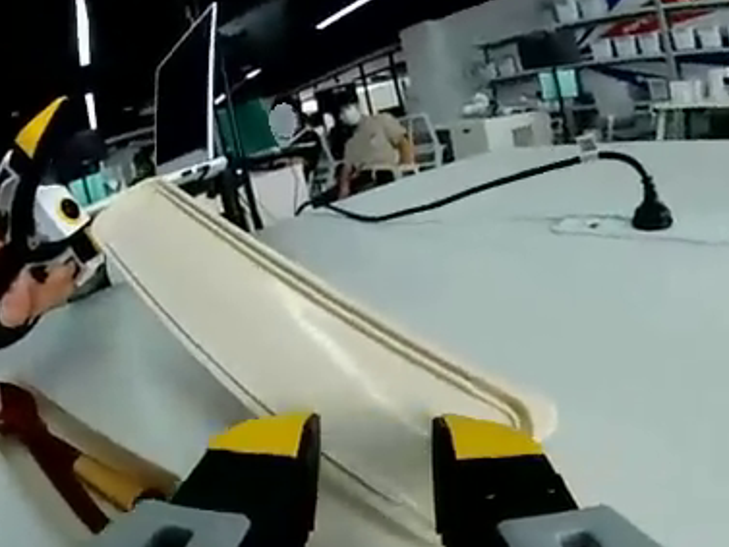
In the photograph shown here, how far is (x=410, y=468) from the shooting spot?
12.3cm

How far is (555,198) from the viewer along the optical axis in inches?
16.99

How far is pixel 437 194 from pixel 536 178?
0.152 meters

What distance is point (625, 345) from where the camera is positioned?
16.4 centimetres

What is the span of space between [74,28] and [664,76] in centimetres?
642.2

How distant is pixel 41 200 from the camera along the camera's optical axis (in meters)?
0.267

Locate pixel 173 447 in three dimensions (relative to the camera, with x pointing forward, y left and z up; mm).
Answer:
(169, 92, -86)

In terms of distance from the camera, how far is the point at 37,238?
0.256 metres

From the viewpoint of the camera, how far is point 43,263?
0.256 metres

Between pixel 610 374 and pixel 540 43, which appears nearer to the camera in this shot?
pixel 610 374

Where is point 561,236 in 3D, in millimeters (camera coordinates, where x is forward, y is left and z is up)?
(316, -167, 28)

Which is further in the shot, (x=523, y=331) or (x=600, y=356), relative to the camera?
(x=523, y=331)

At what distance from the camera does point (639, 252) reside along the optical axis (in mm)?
246

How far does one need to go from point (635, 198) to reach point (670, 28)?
4.830m

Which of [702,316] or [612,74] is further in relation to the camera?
[612,74]

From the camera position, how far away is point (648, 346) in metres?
0.155

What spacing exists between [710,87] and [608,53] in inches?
99.51
